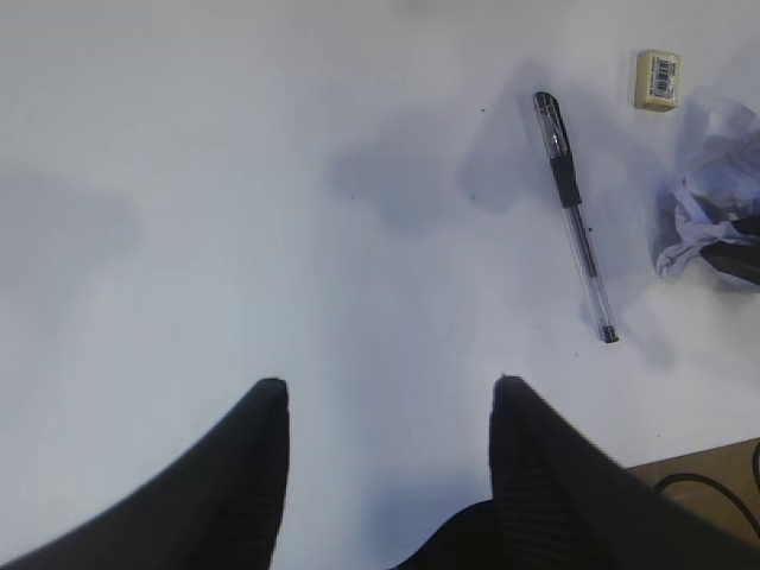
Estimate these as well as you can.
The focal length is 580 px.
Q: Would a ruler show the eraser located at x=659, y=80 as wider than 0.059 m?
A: no
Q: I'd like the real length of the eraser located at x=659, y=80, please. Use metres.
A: approx. 0.035 m
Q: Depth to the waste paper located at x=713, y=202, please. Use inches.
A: approx. 13.3 in
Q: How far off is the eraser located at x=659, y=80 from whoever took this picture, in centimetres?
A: approx. 34.9 cm
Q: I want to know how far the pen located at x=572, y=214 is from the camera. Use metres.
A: approx. 0.345 m
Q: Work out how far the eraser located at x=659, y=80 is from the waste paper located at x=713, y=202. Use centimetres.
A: approx. 7.9 cm
